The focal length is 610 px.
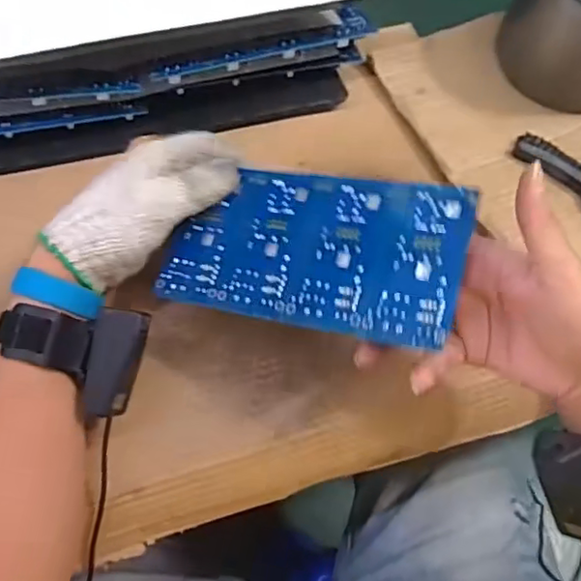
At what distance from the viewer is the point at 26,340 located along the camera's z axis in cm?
36.9

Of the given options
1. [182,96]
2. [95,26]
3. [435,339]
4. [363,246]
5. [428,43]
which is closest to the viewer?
[435,339]

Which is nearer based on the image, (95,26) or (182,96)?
(95,26)

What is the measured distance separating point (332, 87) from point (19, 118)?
0.269 m

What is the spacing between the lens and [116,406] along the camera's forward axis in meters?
0.389

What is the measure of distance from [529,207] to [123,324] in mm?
247

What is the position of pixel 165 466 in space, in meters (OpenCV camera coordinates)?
(-0.089, 0.125, 0.426)

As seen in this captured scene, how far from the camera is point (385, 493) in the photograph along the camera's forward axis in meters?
0.631

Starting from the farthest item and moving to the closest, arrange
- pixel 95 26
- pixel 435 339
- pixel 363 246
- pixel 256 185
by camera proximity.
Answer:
pixel 95 26
pixel 256 185
pixel 363 246
pixel 435 339

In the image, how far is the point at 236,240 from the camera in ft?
1.344

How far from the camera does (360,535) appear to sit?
0.621m

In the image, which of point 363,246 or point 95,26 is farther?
point 95,26

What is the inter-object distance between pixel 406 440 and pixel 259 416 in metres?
0.112

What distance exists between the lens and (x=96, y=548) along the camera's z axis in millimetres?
414

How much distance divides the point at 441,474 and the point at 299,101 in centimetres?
38.1

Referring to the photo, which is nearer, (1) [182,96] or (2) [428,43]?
(1) [182,96]

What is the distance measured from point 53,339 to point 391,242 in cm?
21.7

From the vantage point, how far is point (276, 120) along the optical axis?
0.548 meters

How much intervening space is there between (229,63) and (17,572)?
0.403 metres

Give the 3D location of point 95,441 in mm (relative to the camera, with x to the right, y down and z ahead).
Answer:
(-134, 103, 408)

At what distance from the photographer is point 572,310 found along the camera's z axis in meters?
0.335

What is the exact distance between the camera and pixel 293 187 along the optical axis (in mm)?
412

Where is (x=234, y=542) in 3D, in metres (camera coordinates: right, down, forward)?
(-0.095, 0.420, 1.003)
